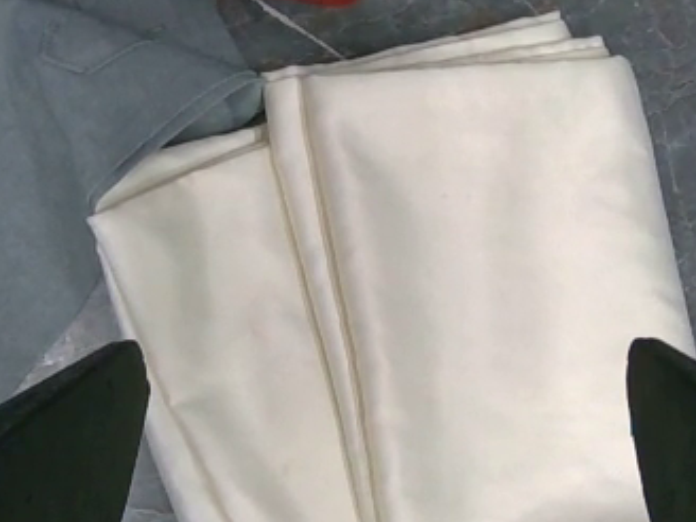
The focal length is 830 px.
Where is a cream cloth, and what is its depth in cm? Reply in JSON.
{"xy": [385, 293], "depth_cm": 32.0}
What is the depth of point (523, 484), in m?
0.333
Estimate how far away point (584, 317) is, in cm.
34.4
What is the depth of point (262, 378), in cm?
30.9
